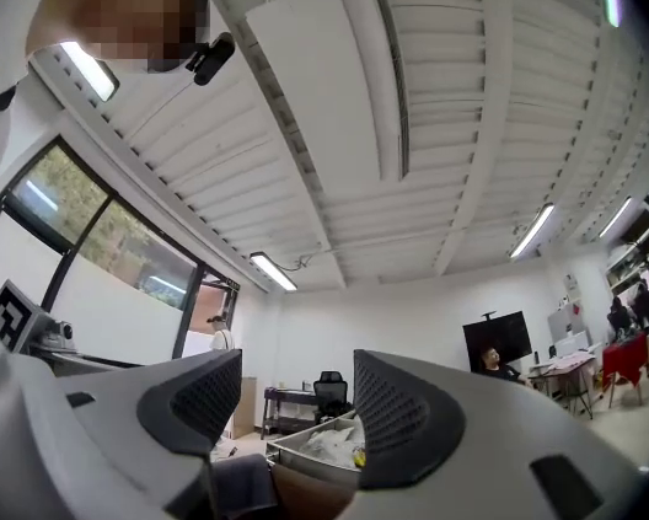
Out of pixel 177,134 and pixel 317,402, the one further from the camera is pixel 317,402.
The range from the camera to pixel 326,86 is 84 cm.
The distance between the lens and pixel 343,325 is 336 cm.
Pixel 263,285 lies at roughly 357 cm from the camera.
Of pixel 459,322 and pixel 396,128, the camera is farther from pixel 459,322.
Measured point to point, pixel 326,86 and pixel 343,325 are 336 cm apart.
